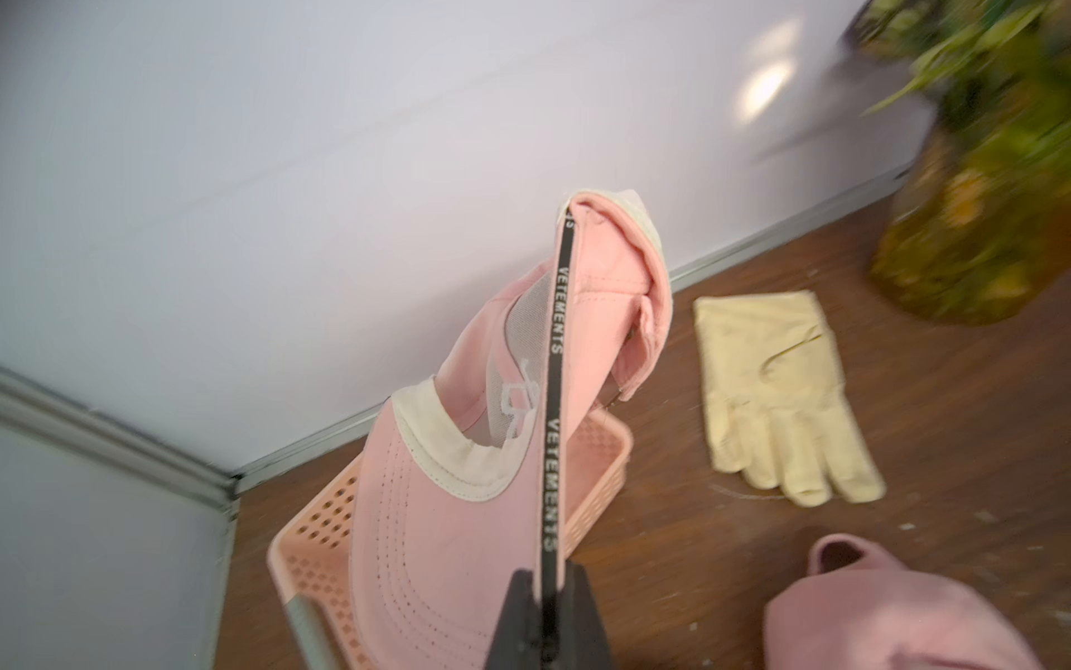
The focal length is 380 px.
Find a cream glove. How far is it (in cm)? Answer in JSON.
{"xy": [782, 431], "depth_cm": 36.8}
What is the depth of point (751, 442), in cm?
37.0
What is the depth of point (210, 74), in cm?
25.4
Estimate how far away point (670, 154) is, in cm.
41.0
